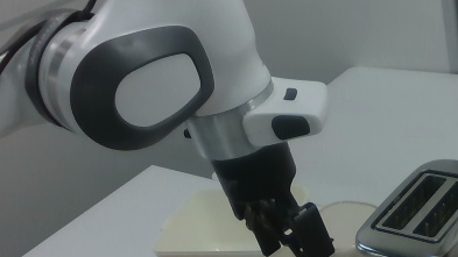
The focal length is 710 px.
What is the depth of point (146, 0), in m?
0.54
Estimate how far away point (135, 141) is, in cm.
54.9
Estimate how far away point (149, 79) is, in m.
0.53
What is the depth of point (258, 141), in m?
0.62
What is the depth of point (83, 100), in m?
0.52
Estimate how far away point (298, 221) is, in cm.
65.0
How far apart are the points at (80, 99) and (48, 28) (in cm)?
10.7
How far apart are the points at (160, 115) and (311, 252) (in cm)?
20.3
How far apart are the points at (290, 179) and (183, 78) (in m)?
0.17
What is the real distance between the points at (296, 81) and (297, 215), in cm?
12.3
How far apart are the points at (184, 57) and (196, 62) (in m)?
0.01
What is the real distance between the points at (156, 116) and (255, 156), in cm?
12.5
